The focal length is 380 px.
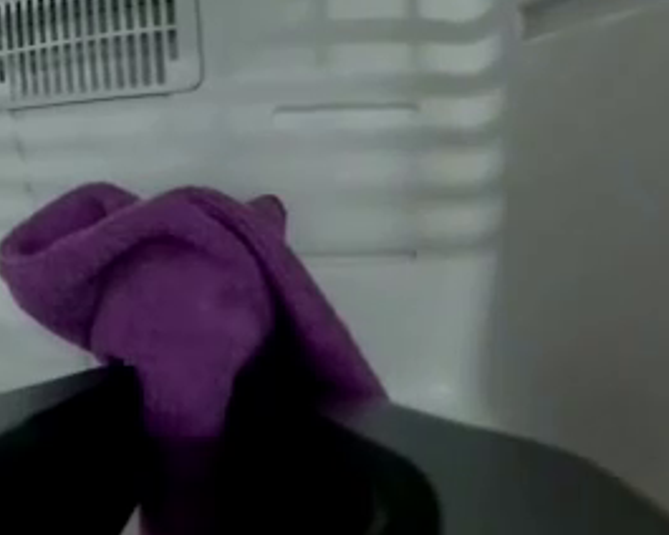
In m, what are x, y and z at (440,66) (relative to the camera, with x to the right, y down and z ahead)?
(0.045, -0.074, 0.141)

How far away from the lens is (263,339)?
0.097 m

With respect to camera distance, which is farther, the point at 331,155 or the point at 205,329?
the point at 331,155

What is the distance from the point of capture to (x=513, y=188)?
5.93 inches

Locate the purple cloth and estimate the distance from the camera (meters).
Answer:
(170,288), 0.086 meters

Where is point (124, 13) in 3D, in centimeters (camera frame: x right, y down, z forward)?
(-7.5, -9.9, 11.1)

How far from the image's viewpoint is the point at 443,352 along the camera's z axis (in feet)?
0.601

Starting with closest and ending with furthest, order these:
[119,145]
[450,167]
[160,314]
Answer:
[160,314] → [119,145] → [450,167]

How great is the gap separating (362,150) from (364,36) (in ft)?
0.142

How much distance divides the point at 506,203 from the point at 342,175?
0.066 m

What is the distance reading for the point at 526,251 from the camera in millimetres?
152

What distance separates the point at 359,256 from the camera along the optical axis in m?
0.162

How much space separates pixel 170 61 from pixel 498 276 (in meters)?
0.158

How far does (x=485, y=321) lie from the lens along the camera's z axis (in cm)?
17.5

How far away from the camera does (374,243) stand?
16.1cm

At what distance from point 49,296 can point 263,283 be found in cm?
5.7

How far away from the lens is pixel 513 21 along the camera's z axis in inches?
4.95
